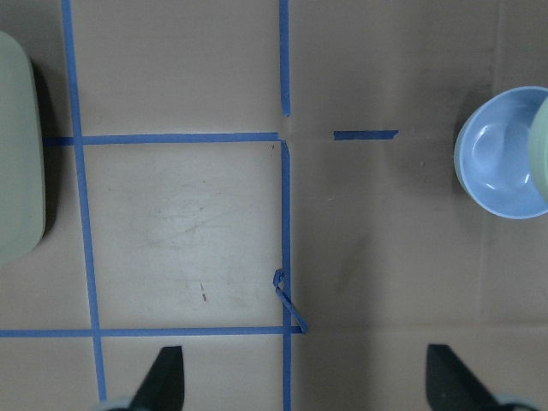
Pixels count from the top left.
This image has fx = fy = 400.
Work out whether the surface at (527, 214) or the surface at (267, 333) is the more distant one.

the surface at (267, 333)

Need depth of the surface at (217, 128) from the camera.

about 17.9 inches

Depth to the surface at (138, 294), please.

about 19.2 inches

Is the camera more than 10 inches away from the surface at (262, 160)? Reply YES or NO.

YES

